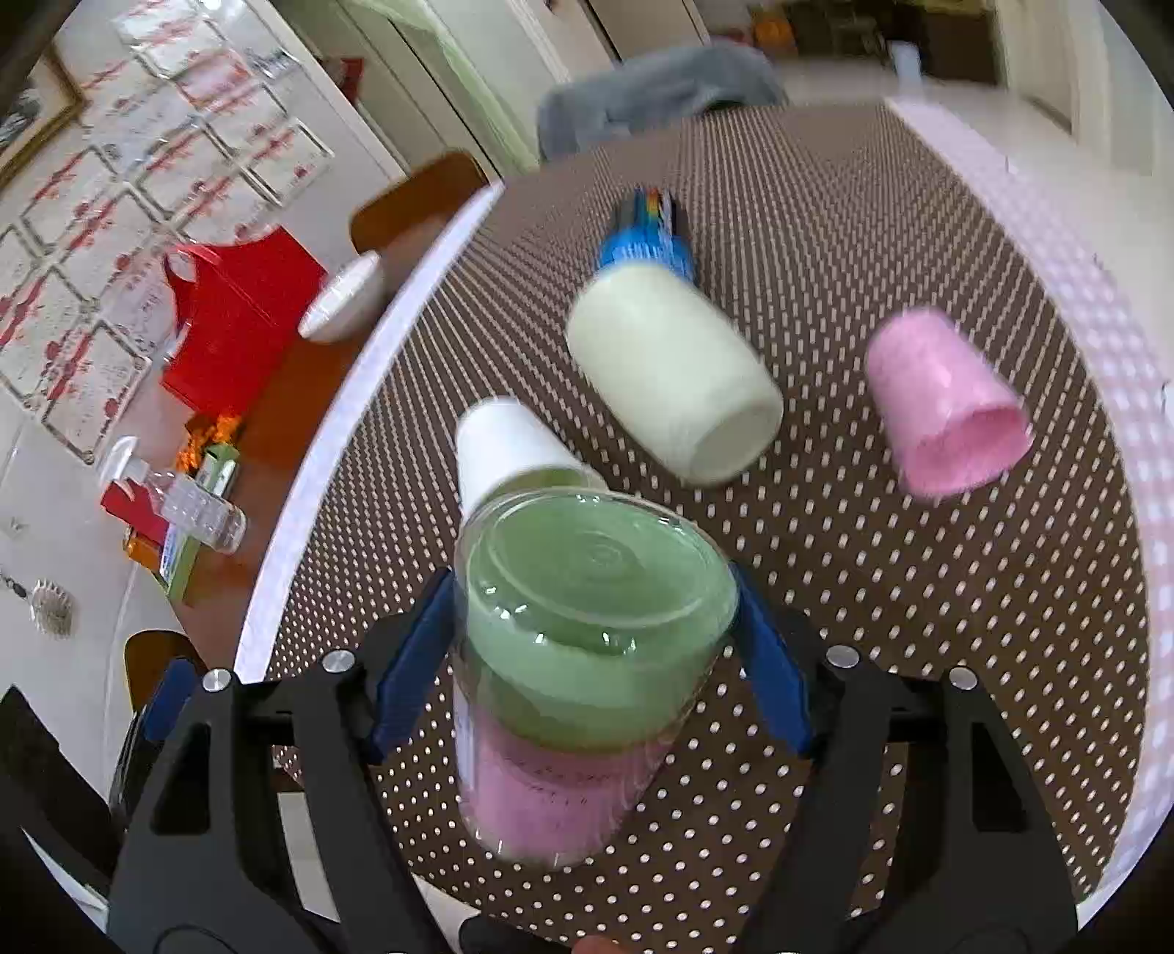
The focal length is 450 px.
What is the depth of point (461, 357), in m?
0.39
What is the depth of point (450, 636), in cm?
9.7
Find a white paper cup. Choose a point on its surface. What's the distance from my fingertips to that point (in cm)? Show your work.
Where the fingertips would meet: pixel (593, 577), depth ≈ 12.9 cm
White paper cup: pixel (670, 365), depth ≈ 19.5 cm
Ahead = object depth - fingertip depth = 19.5 - 12.9 = 6.6 cm
Right of the fingertips ≈ 3.4 cm
Down from the fingertips ≈ -7.4 cm
Straight-line distance = √(ahead² + right² + down²) = √(6.6² + 3.4² + (-7.4)²) = 10.5 cm
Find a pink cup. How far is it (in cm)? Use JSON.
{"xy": [960, 398], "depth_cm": 13.0}
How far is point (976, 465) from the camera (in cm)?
15.3
